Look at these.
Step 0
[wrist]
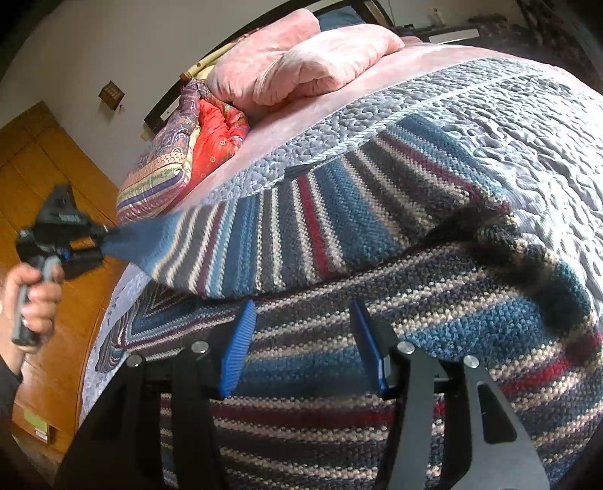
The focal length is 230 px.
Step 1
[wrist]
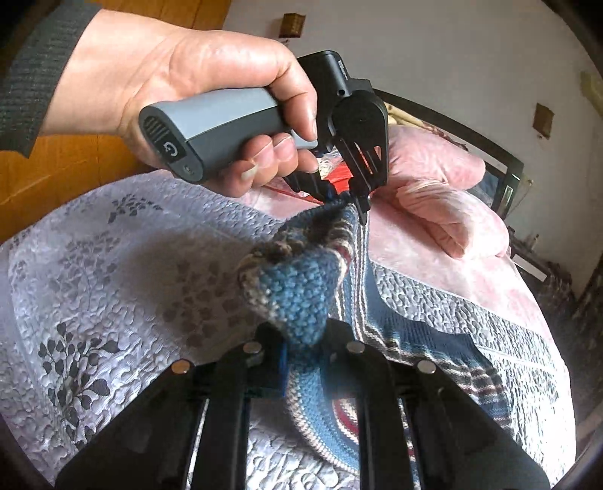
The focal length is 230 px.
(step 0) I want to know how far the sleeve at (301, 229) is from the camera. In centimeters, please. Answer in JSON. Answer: {"result_cm": 22.1}
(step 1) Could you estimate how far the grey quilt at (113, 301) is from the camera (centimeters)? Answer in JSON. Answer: {"result_cm": 24.8}
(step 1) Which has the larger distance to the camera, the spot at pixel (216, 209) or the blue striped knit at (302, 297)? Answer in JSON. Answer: {"result": "spot at pixel (216, 209)"}
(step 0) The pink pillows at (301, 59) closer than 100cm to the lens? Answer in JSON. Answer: {"result": true}
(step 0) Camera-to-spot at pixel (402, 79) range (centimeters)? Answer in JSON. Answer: {"result_cm": 36.4}
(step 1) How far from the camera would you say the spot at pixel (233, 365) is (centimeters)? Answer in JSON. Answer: {"result_cm": 6.9}
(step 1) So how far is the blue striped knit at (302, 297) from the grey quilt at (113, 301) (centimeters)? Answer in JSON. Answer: {"result_cm": 32.4}
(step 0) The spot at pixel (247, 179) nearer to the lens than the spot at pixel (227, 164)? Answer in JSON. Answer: {"result": true}
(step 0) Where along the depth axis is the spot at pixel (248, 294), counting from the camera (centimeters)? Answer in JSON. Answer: {"result_cm": 20.8}
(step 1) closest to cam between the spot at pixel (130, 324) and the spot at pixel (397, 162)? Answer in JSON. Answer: {"result": "spot at pixel (130, 324)"}
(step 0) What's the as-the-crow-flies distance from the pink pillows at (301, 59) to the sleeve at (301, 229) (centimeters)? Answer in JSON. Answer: {"result_cm": 58.4}
